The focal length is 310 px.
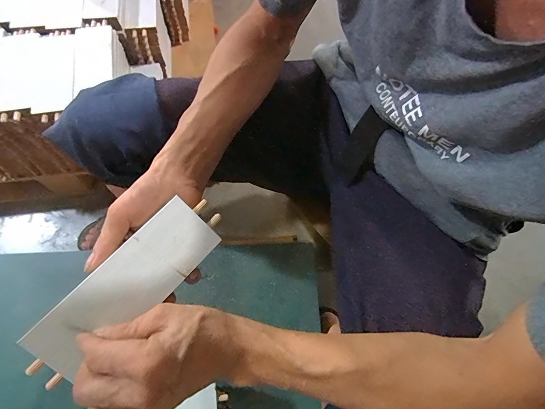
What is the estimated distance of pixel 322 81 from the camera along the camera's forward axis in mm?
426

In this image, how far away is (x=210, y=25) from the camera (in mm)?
965

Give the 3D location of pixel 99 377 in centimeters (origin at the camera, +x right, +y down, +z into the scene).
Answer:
(-12.6, 12.6, 22.3)

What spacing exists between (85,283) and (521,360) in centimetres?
36.2

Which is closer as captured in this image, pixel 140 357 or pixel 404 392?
pixel 140 357

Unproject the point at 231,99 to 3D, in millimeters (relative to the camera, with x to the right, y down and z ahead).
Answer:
(-47, -121, 351)

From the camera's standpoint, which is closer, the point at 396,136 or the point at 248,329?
the point at 248,329

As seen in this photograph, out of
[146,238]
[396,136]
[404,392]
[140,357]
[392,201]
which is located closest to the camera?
[140,357]

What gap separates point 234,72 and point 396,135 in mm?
198

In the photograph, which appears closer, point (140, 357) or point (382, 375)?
point (140, 357)

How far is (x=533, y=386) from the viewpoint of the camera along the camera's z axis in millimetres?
225

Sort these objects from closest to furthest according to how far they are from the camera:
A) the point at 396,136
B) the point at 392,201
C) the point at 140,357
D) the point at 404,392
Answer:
the point at 140,357 < the point at 404,392 < the point at 396,136 < the point at 392,201

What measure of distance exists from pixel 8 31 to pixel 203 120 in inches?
21.20

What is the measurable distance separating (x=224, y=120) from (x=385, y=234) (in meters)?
0.236

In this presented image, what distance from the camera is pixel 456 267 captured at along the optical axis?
349 mm

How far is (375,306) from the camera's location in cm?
34.2

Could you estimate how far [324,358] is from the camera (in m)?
0.257

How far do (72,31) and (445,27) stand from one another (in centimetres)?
65.6

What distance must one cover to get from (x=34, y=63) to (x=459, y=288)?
0.766 meters

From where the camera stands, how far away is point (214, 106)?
13.56 inches

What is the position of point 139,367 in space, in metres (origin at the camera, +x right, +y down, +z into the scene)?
(-0.091, 0.112, 0.209)

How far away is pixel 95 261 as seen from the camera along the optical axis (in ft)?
0.918

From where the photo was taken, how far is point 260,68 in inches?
14.46
